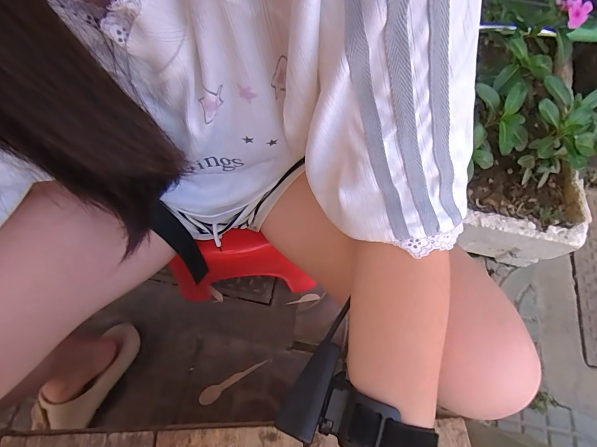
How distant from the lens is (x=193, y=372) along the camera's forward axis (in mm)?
690

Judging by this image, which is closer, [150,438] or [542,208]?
[150,438]

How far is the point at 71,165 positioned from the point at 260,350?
0.59 m

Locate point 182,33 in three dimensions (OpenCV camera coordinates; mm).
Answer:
(-64, -106, 183)

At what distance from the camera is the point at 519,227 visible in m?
0.63

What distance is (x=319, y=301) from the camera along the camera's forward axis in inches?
29.15

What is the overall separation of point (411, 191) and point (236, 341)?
0.61m

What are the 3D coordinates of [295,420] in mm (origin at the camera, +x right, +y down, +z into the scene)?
(-2, 140, 233)

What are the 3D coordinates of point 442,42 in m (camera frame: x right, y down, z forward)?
(0.070, -0.088, 0.159)

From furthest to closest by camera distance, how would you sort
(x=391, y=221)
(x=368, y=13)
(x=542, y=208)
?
(x=542, y=208) → (x=391, y=221) → (x=368, y=13)

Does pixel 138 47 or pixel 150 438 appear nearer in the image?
pixel 138 47

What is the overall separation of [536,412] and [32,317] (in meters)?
0.89

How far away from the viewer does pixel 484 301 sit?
26.7cm

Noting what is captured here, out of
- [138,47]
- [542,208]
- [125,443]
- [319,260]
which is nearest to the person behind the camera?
[138,47]

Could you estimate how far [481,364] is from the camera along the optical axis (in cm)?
24.4

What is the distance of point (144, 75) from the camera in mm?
215

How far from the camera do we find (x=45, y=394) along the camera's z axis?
57.3 cm

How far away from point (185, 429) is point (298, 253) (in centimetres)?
21.7

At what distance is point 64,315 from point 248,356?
426 mm

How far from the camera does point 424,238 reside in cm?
22.8

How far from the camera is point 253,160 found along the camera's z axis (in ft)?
1.00

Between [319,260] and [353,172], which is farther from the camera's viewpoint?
[319,260]

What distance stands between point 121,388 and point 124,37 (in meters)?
0.71
